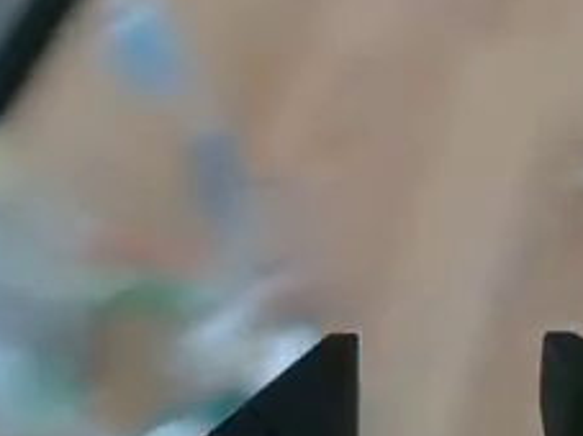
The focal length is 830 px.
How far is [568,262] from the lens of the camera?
1.227 ft

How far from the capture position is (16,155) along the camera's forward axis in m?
0.482

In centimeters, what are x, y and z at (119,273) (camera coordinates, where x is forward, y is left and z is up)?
(42.6, 8.5, -2.8)

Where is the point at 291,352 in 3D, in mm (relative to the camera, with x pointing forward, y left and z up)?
(383, -1, -62)

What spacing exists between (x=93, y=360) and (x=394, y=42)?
233 mm

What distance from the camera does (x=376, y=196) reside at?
41.6cm

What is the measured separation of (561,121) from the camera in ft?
1.357

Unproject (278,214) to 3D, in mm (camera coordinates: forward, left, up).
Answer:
(423, 5, 2)

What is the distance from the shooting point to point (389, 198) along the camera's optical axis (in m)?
0.413

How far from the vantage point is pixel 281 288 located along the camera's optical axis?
0.401 m

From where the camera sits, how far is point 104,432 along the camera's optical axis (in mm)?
384

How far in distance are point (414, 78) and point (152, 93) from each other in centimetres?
15.0

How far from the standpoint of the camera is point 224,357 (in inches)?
15.32

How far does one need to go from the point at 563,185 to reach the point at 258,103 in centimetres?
17.2

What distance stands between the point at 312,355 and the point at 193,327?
0.308 meters

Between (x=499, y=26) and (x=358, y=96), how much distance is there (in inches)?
3.50

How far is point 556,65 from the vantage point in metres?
0.433

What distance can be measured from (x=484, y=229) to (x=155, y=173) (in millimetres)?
178

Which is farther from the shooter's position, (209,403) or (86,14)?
(86,14)
